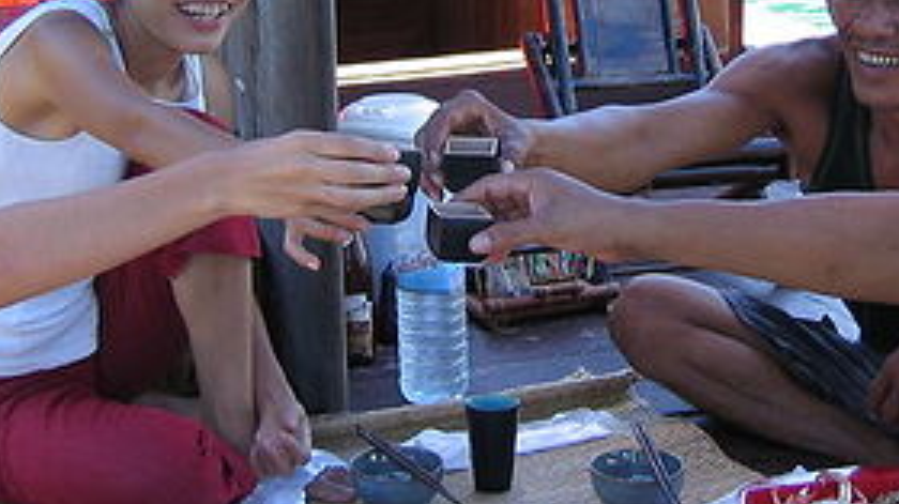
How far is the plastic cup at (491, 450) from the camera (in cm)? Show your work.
Edge pixels: (491, 394), (491, 495)
Physical span ≈ 18.5 cm
Apparent span = 495 - 394 = 101 px
Focal length ≈ 1910 px
Distance from the camera = focal length · physical span / apparent span = 1910 · 18.5 / 101 = 349.9 cm
